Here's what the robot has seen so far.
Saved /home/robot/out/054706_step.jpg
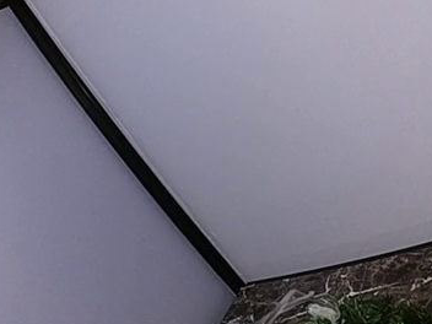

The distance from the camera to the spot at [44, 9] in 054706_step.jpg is nine hundred eighteen millimetres.
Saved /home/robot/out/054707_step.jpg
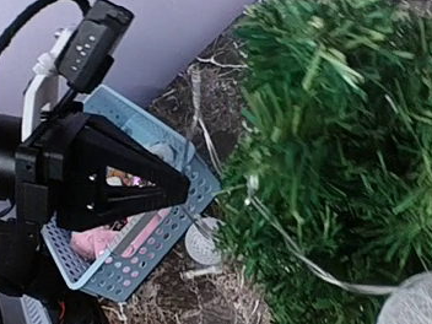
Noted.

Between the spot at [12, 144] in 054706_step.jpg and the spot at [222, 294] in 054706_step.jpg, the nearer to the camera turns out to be the spot at [12, 144] in 054706_step.jpg.
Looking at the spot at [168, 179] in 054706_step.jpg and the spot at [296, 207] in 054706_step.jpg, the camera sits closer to the spot at [296, 207] in 054706_step.jpg.
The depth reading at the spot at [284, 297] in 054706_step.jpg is eight hundred ninety-nine millimetres.
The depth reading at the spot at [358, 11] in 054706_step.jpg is five hundred ninety-seven millimetres.
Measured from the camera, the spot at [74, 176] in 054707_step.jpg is two hundred forty-nine millimetres away.
